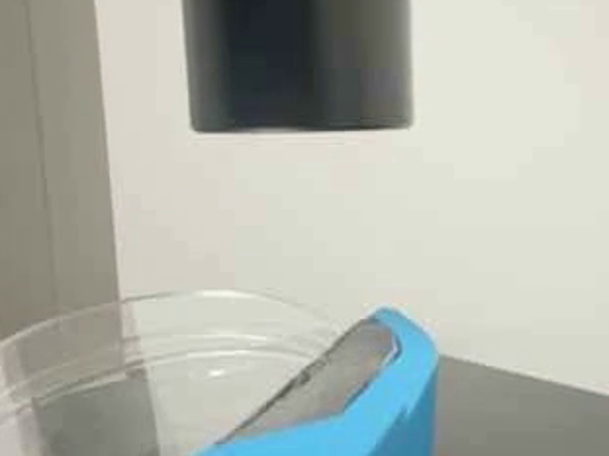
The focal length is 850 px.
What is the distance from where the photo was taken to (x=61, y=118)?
288 mm

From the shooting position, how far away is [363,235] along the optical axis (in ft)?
1.760

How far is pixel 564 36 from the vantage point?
16.89 inches

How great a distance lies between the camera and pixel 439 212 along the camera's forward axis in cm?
49.9

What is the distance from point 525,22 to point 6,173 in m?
0.276

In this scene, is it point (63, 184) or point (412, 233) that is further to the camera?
point (412, 233)

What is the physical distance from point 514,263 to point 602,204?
63 millimetres

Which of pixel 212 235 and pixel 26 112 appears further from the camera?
pixel 212 235

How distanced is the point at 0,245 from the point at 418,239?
276 mm

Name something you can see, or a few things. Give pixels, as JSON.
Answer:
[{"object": "petri dish", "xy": [128, 384]}]

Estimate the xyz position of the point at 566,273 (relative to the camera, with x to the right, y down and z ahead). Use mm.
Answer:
(143, 25, 452)

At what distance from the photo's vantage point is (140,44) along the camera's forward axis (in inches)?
24.07

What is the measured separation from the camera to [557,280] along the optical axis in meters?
0.456

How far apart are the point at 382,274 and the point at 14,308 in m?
0.276

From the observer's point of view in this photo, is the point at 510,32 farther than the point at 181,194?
No

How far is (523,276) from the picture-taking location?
0.469 metres

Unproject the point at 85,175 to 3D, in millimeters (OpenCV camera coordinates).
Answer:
(-71, -17, 298)

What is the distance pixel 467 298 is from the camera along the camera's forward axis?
0.494 m
